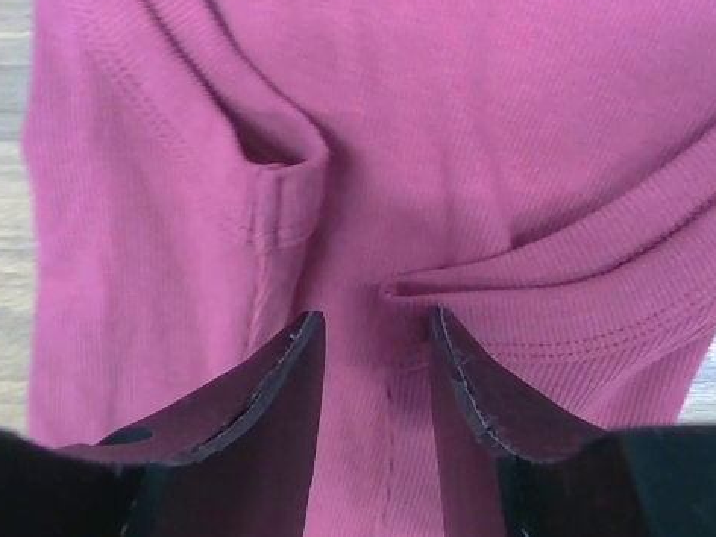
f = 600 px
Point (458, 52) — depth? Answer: 15.1 cm
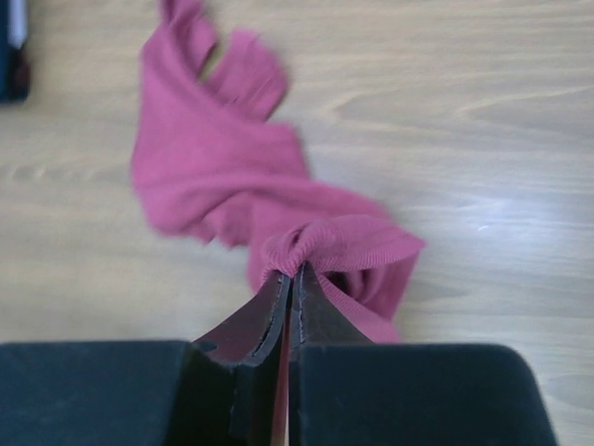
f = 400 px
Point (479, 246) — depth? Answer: 31.0 cm
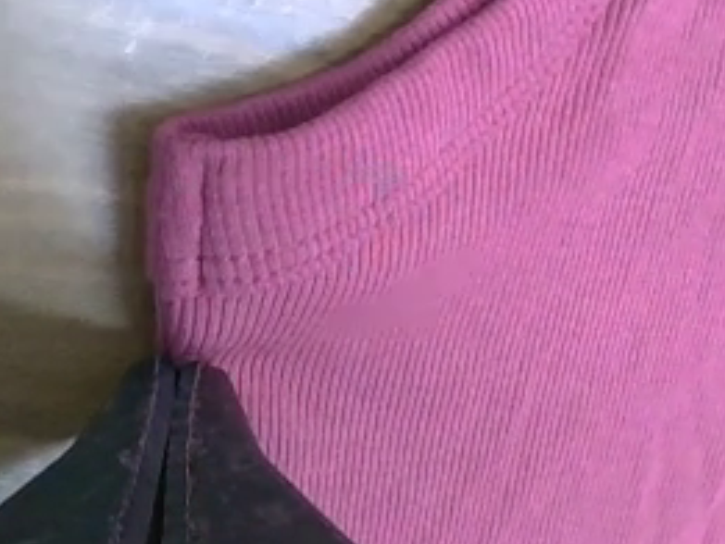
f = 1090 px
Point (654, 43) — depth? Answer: 17.9 cm
